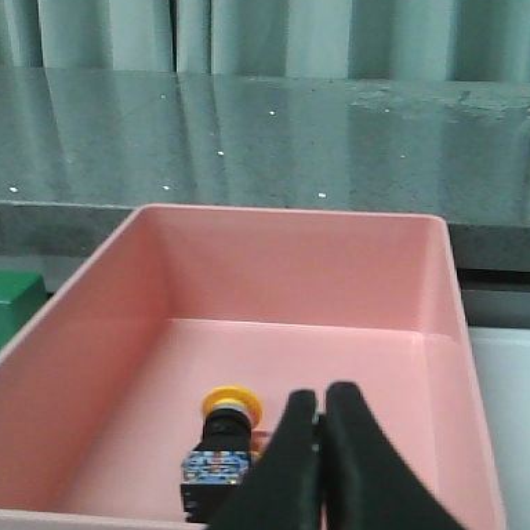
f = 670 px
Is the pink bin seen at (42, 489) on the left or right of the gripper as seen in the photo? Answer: Left
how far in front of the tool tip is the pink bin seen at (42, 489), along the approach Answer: Approximately 20.5 centimetres
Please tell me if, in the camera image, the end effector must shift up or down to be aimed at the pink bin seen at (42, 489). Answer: Down
